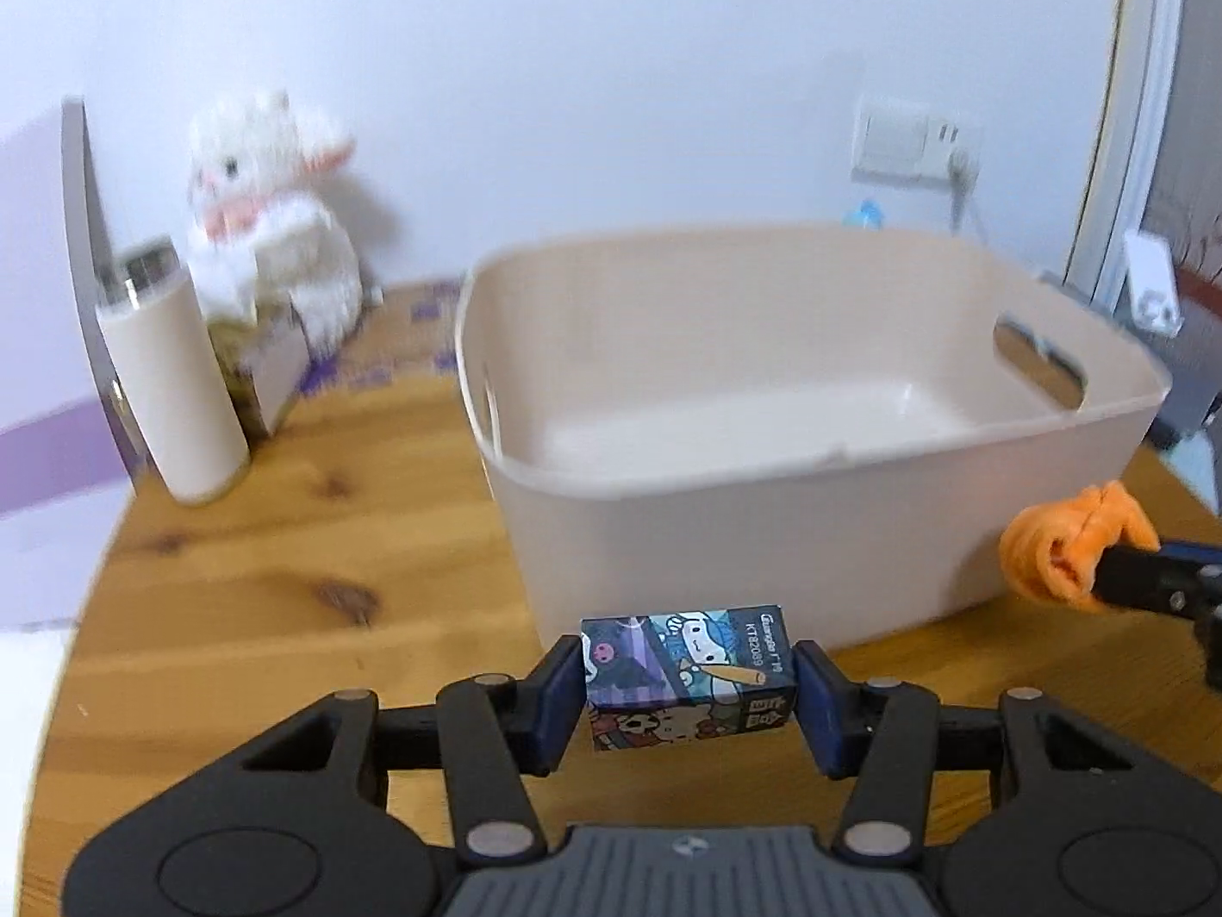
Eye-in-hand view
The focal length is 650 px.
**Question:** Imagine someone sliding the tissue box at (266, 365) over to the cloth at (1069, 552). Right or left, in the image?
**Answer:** Right.

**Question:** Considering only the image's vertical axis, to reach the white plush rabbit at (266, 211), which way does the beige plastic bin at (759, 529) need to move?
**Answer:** Up.

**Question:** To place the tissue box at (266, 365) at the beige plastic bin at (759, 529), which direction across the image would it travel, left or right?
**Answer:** Right.

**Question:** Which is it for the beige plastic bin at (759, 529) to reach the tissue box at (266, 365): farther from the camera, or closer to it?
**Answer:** Farther.

